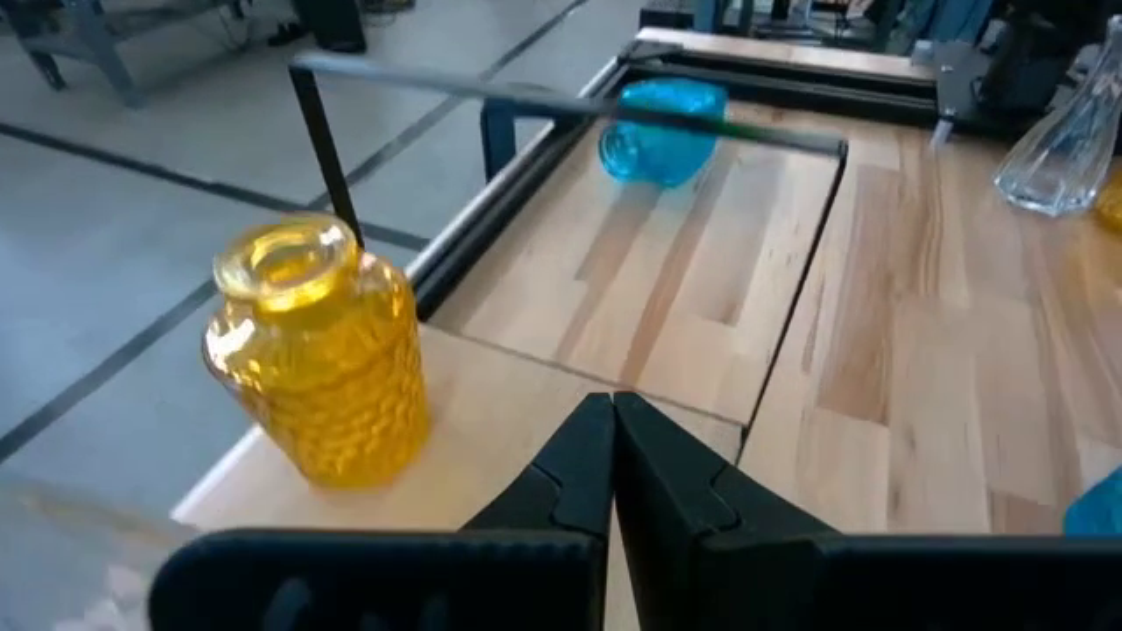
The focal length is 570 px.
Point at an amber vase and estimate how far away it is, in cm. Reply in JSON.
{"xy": [319, 372], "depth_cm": 18.8}
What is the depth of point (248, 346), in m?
0.19
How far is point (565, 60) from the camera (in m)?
3.02
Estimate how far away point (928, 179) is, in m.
0.47
